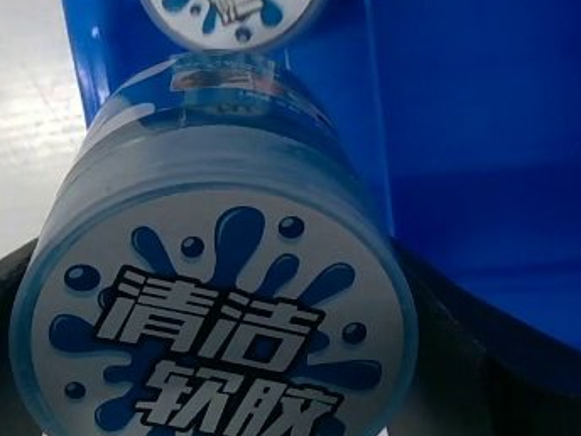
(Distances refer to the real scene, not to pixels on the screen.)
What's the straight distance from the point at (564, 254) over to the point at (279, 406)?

8.2 inches.

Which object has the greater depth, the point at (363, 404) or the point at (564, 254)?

The point at (564, 254).

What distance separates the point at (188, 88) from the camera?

4.8 inches.

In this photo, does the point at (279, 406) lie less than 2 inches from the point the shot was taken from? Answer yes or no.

No.

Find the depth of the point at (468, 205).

10.9 inches.

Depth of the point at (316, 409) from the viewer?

4.3 inches.

